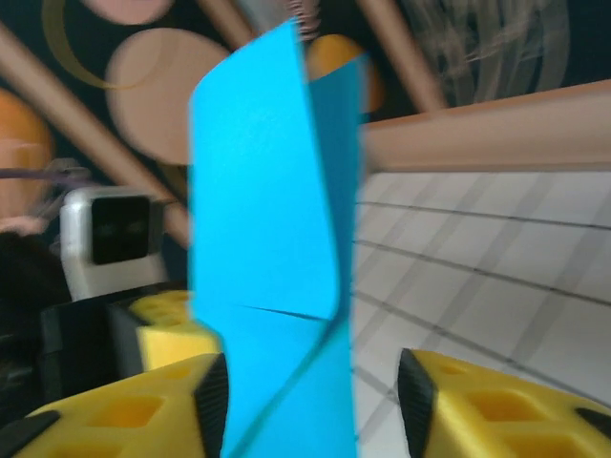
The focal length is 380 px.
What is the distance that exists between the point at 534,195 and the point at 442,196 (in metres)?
0.159

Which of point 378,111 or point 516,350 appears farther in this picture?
point 378,111

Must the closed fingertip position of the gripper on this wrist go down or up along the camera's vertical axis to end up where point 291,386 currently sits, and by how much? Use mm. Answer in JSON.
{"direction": "down", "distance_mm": 26}

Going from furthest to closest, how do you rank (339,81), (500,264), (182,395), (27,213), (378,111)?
(378,111) > (27,213) > (500,264) > (339,81) > (182,395)

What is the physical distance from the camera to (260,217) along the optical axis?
0.146 m

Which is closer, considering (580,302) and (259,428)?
(259,428)

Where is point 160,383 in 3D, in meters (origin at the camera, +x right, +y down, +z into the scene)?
(-0.028, 0.030, 0.074)

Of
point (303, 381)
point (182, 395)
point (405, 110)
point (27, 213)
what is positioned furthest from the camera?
point (405, 110)

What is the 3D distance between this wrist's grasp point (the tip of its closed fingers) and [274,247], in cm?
6.0

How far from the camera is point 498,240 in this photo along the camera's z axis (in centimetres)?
52.0

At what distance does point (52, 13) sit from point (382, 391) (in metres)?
0.777

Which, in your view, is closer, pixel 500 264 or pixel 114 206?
pixel 114 206

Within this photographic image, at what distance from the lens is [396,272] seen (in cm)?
60.2

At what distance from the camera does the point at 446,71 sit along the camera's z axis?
59.7cm

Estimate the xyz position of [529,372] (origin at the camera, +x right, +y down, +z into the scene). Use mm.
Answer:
(225, 140, 374)

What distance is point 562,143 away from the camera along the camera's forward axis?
0.543 m

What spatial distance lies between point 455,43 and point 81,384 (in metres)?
0.609

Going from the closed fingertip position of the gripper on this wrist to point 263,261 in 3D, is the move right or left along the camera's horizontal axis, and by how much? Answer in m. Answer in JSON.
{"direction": "left", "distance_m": 0.019}

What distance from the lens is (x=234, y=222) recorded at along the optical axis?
0.512 ft

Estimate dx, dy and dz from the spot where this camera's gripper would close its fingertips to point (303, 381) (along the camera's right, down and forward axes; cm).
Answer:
(-0.3, 2.2, 5.1)

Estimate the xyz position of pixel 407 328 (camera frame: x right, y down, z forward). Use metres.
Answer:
(0.138, 0.129, 0.509)

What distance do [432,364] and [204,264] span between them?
121mm

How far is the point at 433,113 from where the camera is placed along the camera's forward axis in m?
0.679

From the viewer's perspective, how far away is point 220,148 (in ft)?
0.506

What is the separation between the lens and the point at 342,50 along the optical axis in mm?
729

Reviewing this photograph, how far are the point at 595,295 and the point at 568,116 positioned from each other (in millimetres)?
261
